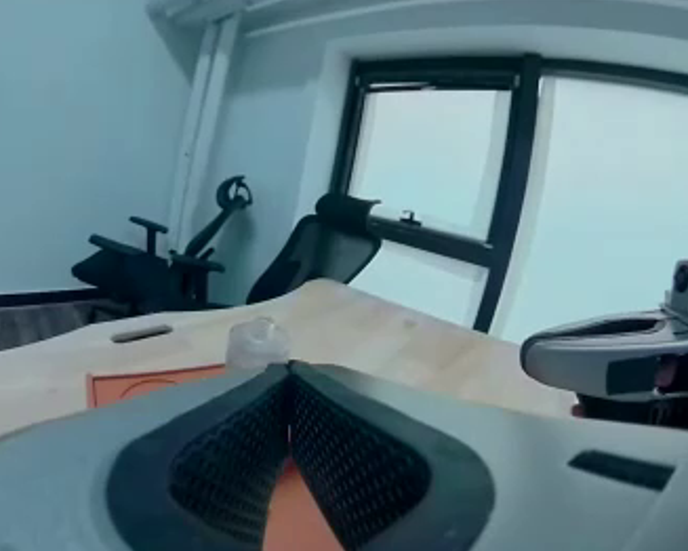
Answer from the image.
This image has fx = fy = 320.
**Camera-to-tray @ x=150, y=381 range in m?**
0.30 m

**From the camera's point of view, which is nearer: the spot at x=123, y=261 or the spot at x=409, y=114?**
The spot at x=123, y=261

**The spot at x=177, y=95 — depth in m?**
1.68 m

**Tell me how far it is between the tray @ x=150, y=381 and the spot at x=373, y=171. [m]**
1.54 m

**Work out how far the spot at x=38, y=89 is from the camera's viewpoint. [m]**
0.97 m

